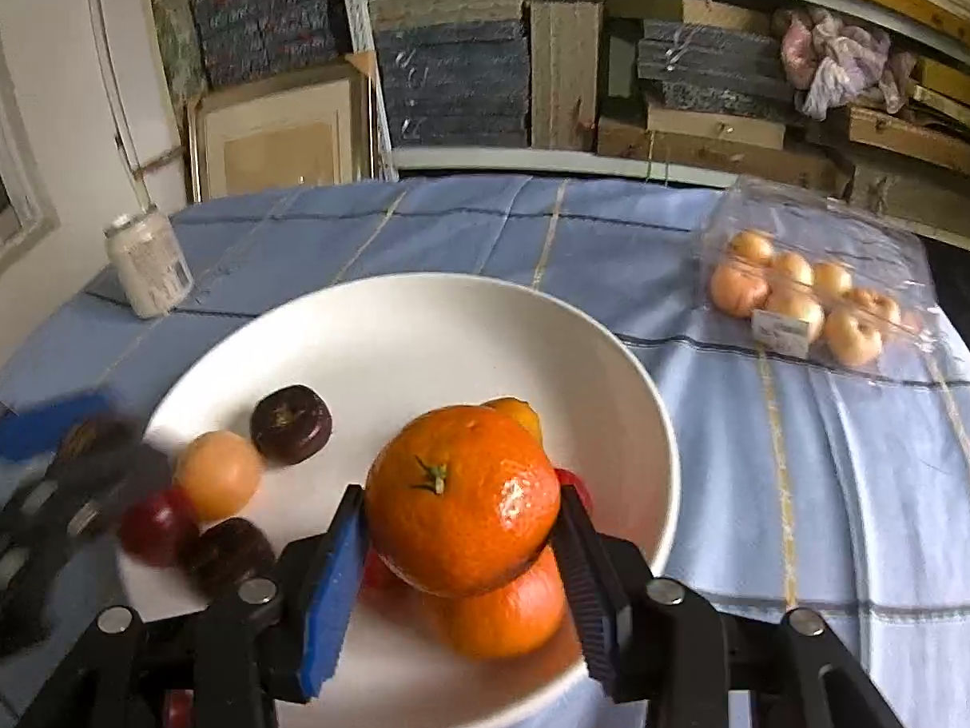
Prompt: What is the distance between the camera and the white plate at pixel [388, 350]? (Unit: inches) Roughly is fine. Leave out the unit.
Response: 11

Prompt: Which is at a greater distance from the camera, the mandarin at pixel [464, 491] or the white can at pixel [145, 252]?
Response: white can

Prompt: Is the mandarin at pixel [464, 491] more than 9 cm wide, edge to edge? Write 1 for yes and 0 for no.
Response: 0

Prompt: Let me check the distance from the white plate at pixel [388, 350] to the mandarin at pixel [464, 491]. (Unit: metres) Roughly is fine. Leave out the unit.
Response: 0.20

